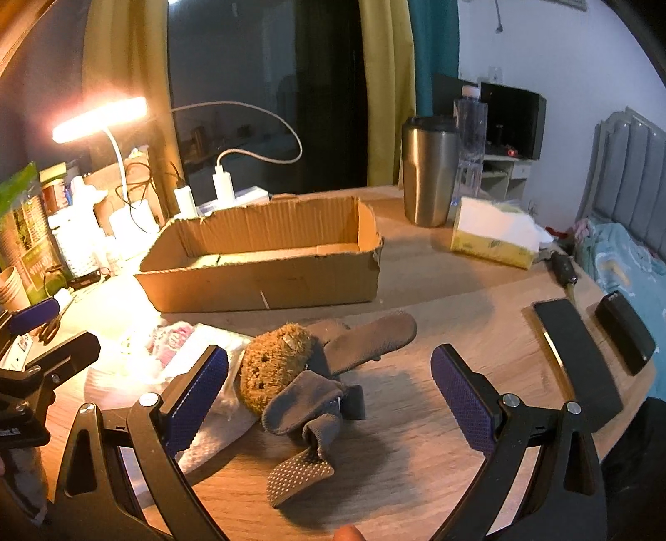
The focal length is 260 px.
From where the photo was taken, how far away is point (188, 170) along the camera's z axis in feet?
2.26

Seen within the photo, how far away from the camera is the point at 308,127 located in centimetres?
87.5

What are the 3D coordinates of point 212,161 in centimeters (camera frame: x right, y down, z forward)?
(-38.5, -36.4, 72.4)

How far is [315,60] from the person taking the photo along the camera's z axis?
0.75m

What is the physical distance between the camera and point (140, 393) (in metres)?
0.14

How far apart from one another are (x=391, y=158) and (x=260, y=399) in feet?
3.01

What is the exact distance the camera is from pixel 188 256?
13.23 inches

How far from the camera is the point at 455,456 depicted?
0.13m

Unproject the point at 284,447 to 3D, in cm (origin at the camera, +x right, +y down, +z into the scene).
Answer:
(-3.1, 12.3, 14.8)

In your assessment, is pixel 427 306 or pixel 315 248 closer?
pixel 427 306

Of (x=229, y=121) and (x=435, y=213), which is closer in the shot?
(x=435, y=213)

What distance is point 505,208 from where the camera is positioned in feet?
0.92

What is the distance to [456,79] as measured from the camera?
3.316 ft

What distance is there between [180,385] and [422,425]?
0.16 metres

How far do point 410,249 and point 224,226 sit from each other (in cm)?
25.1

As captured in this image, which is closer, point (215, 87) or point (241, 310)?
point (241, 310)

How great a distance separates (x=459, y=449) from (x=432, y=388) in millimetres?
57

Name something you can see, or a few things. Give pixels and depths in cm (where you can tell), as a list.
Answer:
- brown sponge [274,366]: 16.0 cm
- open cardboard box [267,258]
- steel tumbler [428,174]: 32.0 cm
- yellow tissue box [495,238]: 26.4 cm
- long brownish insole [371,336]: 15.5 cm
